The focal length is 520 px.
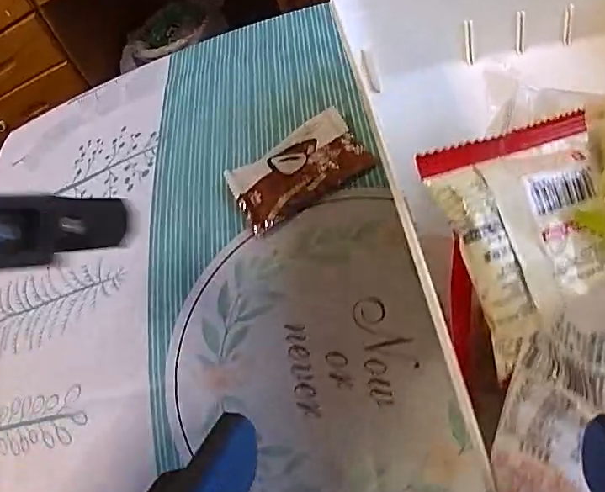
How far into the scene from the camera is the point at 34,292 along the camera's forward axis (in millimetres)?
354

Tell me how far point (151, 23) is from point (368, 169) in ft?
4.136

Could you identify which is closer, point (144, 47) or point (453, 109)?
point (453, 109)

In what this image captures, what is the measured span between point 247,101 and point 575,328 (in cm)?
31.0

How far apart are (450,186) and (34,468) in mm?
305

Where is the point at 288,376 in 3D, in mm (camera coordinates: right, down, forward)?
(-9, 67, 264)

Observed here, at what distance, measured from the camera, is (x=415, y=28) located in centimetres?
31.0

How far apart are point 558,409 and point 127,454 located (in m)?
0.238

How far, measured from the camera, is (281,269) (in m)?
0.297

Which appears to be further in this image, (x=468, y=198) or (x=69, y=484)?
(x=69, y=484)

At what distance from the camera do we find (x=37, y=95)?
115.0cm

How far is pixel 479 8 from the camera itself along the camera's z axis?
0.986ft

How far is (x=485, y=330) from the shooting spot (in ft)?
0.572

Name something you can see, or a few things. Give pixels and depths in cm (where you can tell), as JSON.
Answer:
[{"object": "white bin", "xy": [419, 207]}, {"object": "brown snack packet", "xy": [299, 177], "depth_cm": 31.2}]

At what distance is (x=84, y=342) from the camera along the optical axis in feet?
1.037

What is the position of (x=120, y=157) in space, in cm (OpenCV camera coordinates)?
(-14.8, -7.1, 39.2)

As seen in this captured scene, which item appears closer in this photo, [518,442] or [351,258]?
[518,442]

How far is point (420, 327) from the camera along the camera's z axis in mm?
256
